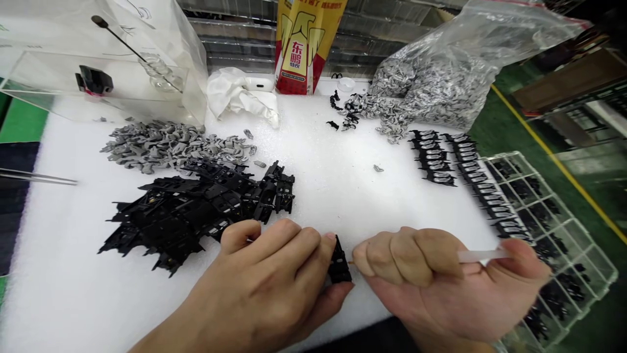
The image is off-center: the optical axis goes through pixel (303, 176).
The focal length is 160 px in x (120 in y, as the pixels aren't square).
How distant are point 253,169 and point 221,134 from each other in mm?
73

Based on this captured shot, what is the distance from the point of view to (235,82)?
182 millimetres

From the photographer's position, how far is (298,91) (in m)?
0.24

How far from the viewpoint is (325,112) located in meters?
0.24

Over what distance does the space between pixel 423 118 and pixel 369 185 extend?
178 mm

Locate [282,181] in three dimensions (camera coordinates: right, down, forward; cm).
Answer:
(-2.5, 0.7, 18.2)

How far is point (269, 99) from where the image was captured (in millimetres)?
215

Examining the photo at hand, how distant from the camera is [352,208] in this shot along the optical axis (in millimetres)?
197

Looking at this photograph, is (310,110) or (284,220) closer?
(284,220)

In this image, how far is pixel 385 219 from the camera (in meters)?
0.20

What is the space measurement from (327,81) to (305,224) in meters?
0.33

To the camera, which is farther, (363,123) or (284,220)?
(363,123)

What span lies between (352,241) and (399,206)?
9.1 centimetres

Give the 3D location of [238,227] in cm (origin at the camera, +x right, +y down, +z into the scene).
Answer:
(-5.0, 5.1, 11.9)

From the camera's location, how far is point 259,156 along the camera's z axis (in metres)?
0.20

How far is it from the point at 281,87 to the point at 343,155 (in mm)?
170

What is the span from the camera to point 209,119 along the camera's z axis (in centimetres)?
19.8

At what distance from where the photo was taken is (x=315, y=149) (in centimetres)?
21.6

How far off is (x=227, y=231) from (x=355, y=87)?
0.37 m

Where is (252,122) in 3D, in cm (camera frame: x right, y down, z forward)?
(-6.9, -9.8, 21.0)
